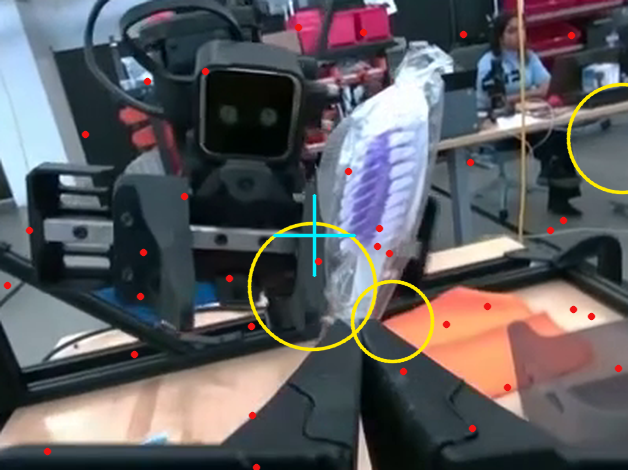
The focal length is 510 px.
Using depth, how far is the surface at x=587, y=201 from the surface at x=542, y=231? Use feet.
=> About 1.9 feet
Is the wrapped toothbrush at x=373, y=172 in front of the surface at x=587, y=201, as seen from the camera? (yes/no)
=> Yes
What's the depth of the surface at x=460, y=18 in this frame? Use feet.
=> About 15.7 feet
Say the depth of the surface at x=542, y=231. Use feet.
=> About 9.8 feet
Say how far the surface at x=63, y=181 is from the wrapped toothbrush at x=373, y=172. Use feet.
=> About 0.5 feet
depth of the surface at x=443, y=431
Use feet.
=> About 0.2 feet
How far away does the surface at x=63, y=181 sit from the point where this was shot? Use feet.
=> About 0.7 feet
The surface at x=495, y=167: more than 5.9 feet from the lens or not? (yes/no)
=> Yes
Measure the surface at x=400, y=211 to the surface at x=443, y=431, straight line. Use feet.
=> About 0.2 feet
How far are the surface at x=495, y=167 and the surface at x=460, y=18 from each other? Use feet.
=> About 5.9 feet
